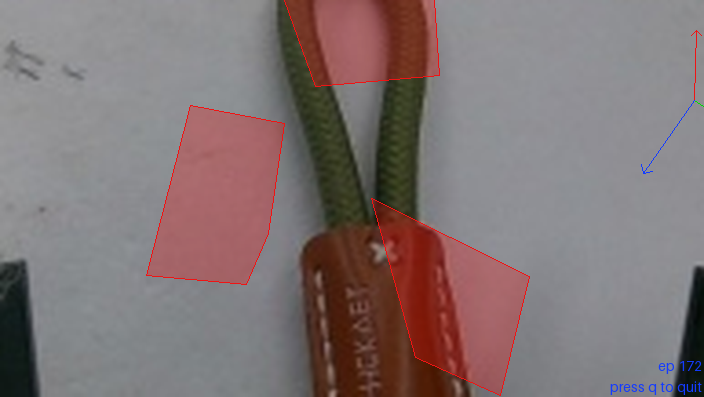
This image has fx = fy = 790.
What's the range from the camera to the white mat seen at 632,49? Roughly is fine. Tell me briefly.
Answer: 6 inches from the camera.
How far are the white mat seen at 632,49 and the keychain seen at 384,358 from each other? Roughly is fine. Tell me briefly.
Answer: They're about 3 inches apart.
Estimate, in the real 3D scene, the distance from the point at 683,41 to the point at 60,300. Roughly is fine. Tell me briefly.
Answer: Roughly 5 inches.
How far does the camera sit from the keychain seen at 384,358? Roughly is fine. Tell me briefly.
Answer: Estimated at 5 inches.
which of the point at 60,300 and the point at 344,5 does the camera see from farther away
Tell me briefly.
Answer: It would be the point at 344,5.
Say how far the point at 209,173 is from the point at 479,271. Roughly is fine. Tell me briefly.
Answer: Around 2 inches, point to point.
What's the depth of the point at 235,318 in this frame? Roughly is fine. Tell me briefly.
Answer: I'd estimate 5 inches.
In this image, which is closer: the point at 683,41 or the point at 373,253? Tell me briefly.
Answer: The point at 373,253.
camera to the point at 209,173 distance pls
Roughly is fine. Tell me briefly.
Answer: 5 inches or so.
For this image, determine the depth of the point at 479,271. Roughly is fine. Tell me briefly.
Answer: It's 5 inches away.
